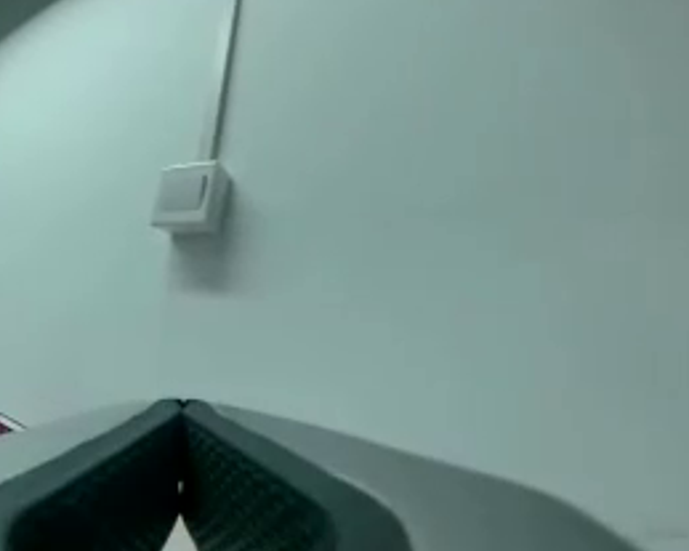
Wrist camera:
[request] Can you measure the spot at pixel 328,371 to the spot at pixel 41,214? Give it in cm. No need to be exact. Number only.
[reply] 61
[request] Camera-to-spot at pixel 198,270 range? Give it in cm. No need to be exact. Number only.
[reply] 47
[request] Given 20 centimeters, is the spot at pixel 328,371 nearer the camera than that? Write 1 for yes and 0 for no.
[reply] 0
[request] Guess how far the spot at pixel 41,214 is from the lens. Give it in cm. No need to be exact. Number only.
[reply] 59
